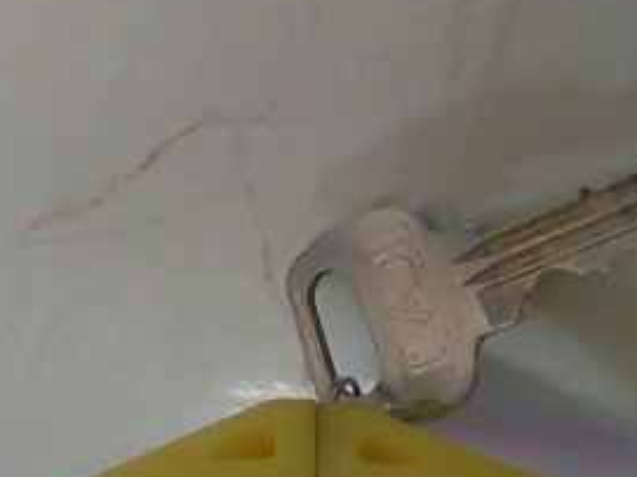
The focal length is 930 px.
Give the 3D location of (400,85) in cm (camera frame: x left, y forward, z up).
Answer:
(-0.9, 10.5, 1.8)

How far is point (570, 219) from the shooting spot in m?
0.10

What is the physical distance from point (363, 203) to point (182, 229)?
26mm

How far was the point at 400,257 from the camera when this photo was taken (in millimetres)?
109

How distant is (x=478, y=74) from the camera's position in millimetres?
101

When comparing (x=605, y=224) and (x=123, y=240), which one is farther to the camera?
(x=123, y=240)

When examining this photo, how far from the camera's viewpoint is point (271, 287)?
12.0cm

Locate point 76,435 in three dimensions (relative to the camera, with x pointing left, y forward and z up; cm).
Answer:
(3.6, 14.2, -2.9)

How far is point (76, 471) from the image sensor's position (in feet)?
0.47

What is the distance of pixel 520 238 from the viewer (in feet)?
0.34

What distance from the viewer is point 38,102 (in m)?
0.12

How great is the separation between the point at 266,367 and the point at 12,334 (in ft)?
0.14

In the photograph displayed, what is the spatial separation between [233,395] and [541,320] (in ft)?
0.14

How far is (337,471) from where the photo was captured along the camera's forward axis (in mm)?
78

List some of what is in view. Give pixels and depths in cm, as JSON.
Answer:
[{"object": "silver key", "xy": [391, 311], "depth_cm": 11.1}]
